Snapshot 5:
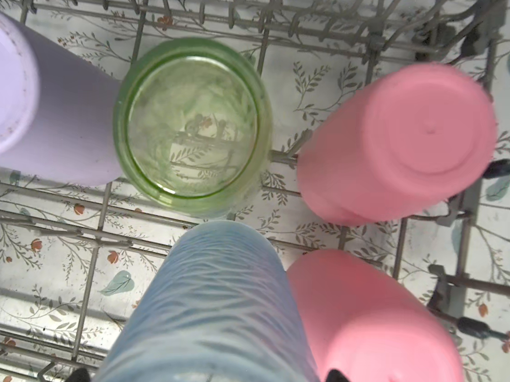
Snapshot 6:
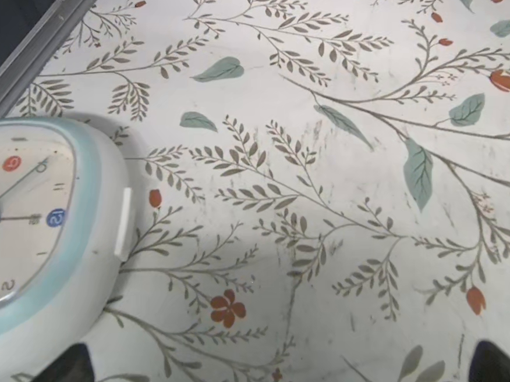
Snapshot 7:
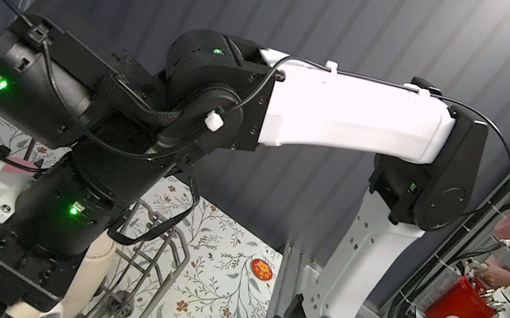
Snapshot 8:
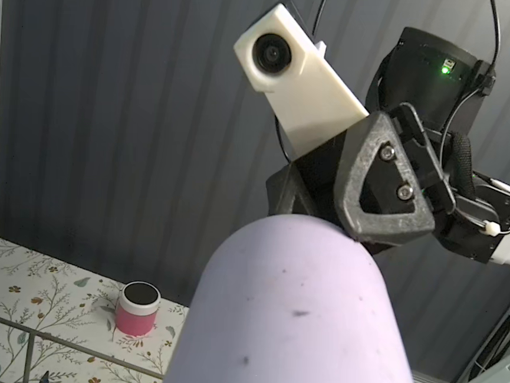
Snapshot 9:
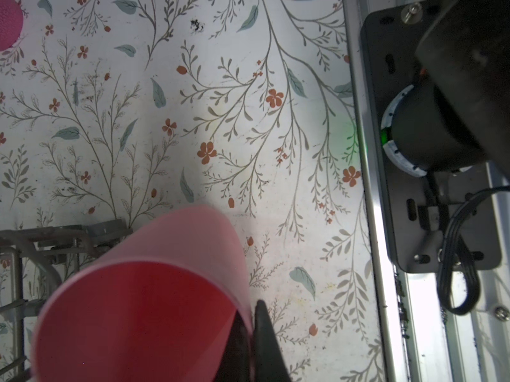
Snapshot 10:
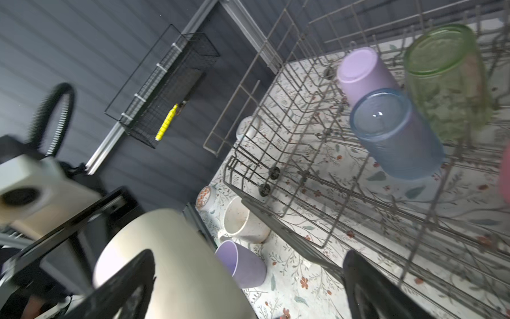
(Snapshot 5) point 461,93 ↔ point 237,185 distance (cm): 11
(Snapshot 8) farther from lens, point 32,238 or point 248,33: point 32,238
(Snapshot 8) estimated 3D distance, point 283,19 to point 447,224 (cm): 18
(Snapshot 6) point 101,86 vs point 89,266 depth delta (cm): 8
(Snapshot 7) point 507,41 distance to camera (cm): 57
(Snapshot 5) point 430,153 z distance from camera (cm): 15
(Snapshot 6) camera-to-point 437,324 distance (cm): 17
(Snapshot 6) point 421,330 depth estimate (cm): 17
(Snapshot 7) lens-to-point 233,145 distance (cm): 24
